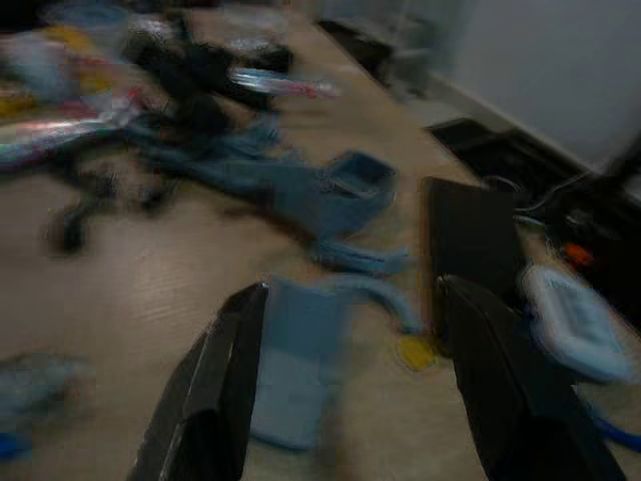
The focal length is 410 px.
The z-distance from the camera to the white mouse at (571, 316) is 22.2 cm.
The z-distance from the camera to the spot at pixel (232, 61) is 37.3 cm.
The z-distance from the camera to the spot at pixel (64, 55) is 34.3 cm.
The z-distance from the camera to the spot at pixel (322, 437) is 18.3 cm.
